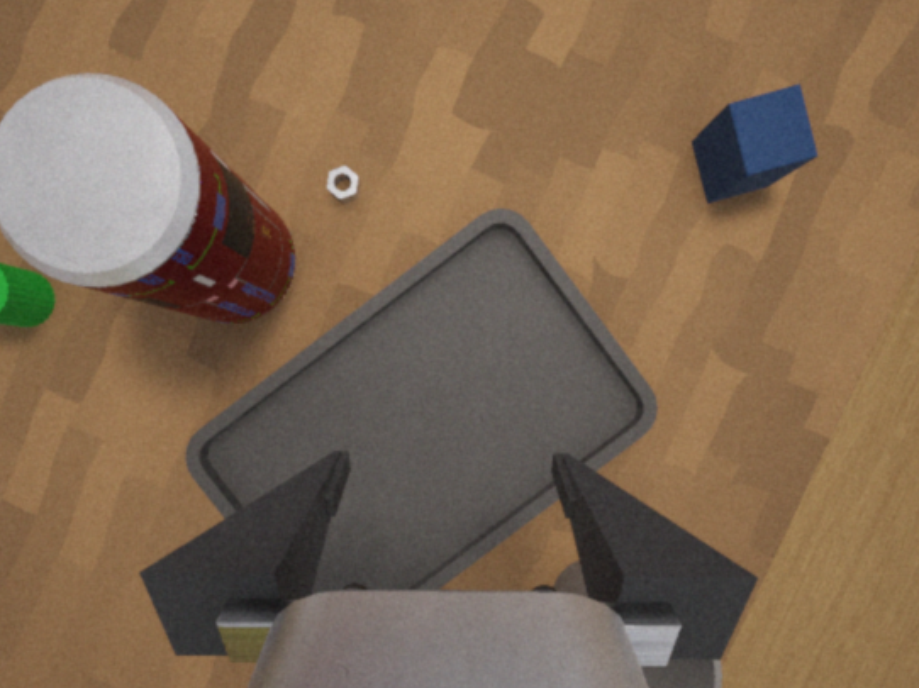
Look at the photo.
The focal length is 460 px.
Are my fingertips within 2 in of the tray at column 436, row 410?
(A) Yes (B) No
B
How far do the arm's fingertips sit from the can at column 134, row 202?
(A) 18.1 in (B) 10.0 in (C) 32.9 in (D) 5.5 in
D
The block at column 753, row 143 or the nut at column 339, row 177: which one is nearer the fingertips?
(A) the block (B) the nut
B
